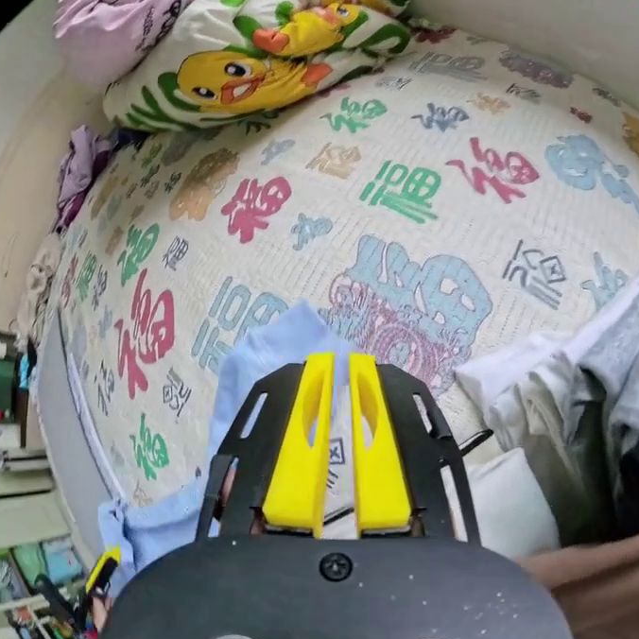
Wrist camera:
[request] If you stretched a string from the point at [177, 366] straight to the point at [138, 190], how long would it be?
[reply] Close to 72.4 centimeters.
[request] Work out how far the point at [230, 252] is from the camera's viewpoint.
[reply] Roughly 46.9 centimeters from the viewpoint.
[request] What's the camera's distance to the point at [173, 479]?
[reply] Looks like 40.2 centimeters.
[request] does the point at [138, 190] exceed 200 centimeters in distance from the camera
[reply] No
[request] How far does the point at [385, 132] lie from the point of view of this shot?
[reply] Approximately 42.8 centimeters.
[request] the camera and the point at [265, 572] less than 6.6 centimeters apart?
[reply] Yes
